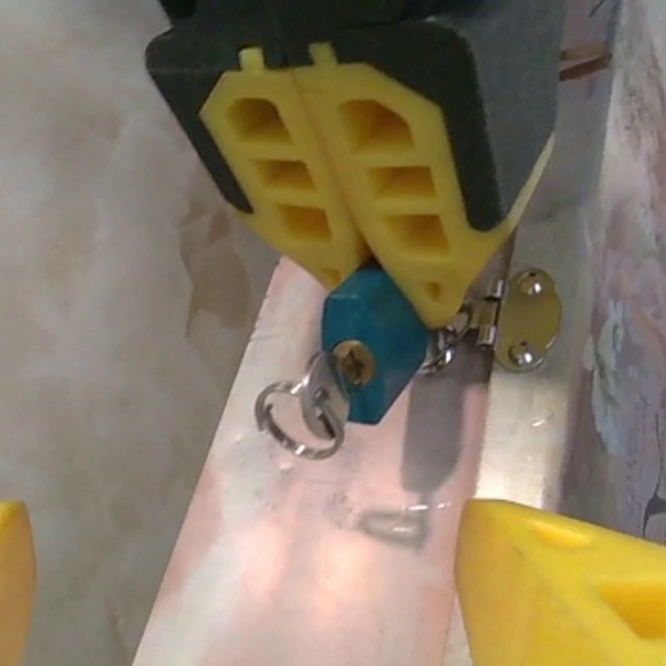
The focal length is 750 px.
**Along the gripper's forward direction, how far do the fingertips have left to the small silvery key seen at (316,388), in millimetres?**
33 millimetres.

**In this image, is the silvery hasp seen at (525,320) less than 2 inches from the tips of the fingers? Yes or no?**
no

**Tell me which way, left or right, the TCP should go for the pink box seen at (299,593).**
Pretty sure it's right.

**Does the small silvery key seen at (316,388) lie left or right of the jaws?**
Right!

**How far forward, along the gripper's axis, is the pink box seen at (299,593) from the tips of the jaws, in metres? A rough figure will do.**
Around 0.03 metres forward.

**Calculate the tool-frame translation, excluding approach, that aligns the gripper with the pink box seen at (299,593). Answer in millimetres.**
Move the gripper 10 millimetres right and 47 millimetres down.

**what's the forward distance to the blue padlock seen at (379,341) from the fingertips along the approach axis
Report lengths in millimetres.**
I'd say 39 millimetres.

